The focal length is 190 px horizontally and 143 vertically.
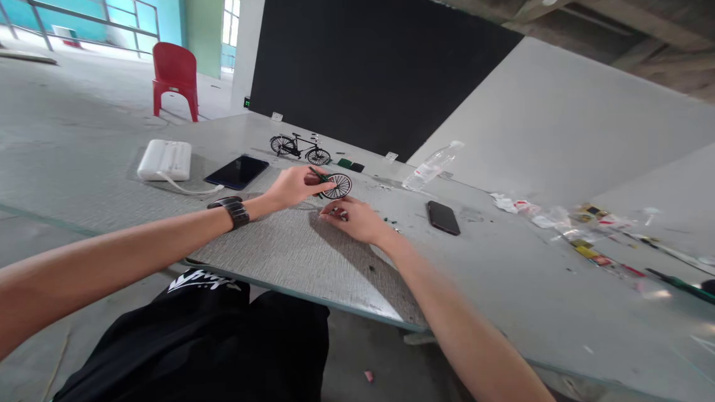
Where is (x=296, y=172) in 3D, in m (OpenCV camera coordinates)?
(-0.100, -0.062, 0.302)

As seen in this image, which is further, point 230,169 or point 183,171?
point 230,169

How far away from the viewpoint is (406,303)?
31.1cm

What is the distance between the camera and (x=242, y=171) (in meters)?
0.390

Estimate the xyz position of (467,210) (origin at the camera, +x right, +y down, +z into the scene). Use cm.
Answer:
(36.8, 4.0, 75.1)

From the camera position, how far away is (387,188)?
0.627 metres

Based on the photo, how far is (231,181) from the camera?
35.0cm

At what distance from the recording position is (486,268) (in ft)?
1.596

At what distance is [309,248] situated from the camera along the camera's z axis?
31.0 centimetres

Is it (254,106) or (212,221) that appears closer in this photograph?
(212,221)

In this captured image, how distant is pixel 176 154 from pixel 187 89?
7.744 ft

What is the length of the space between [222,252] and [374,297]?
0.737 ft

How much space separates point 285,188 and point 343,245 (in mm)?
166

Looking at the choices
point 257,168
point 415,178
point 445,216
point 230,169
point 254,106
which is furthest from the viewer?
point 254,106

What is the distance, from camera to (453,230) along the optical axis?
552mm

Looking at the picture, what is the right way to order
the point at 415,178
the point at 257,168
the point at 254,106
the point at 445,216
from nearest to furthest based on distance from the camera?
the point at 257,168 → the point at 445,216 → the point at 415,178 → the point at 254,106

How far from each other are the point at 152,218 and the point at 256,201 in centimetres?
14.8

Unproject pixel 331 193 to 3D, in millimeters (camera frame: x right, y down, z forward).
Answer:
(-50, -19, 366)

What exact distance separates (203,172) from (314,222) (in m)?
0.260

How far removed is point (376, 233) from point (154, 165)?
0.400 meters

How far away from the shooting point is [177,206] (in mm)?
261

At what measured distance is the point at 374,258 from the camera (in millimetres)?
356
